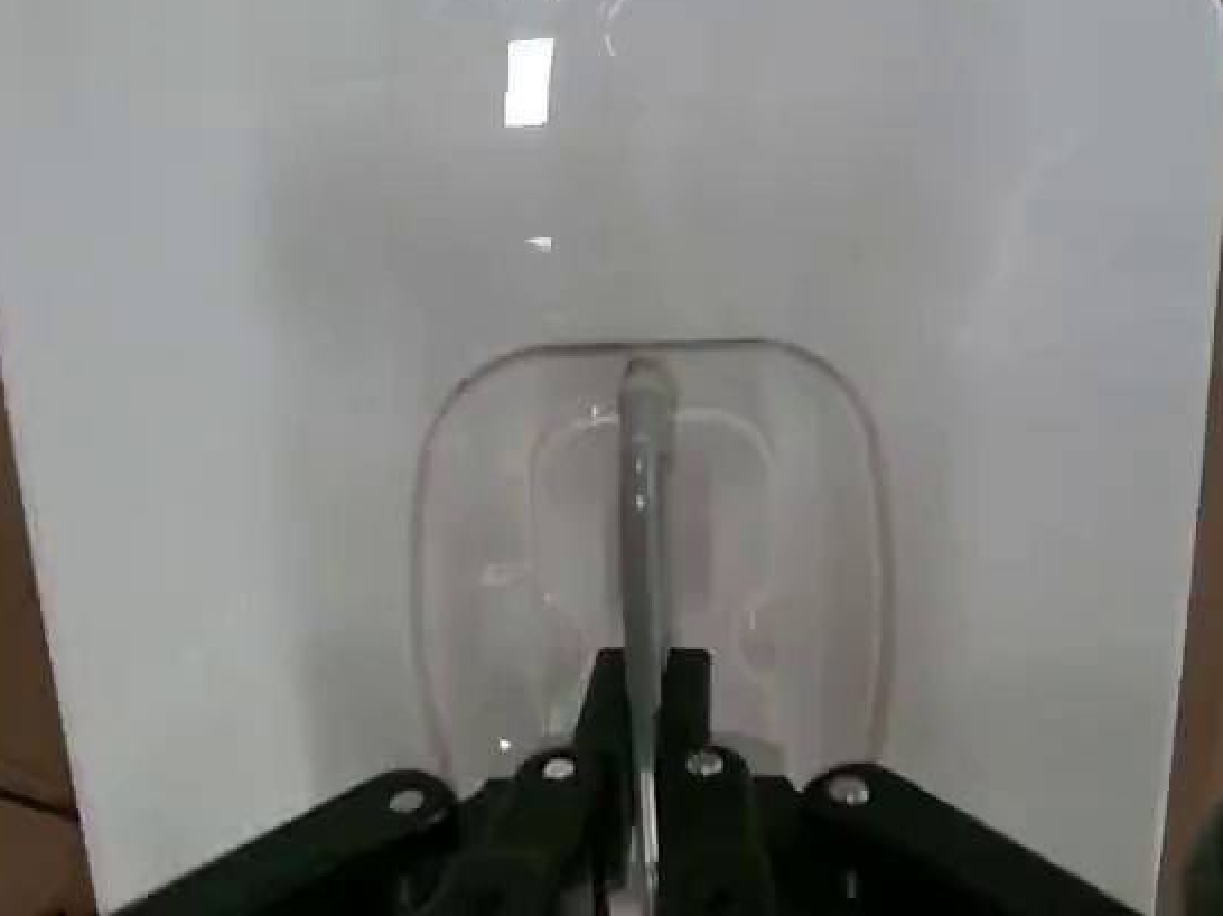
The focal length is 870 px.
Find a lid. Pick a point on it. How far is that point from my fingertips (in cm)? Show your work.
Where the fingertips would meet: pixel (658, 686), depth ≈ 15.6 cm
Lid: pixel (928, 287), depth ≈ 16.2 cm
Forward = object depth - fingertip depth = 16.2 - 15.6 = 0.6 cm
Right of the fingertips ≈ 5.0 cm
Down from the fingertips ≈ -7.2 cm
Distance = √(forward² + right² + down²) = √(0.6² + 5.0² + (-7.2)²) = 8.8 cm
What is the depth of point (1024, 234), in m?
0.160
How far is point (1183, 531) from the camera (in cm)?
17.7
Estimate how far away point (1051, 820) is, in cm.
19.0
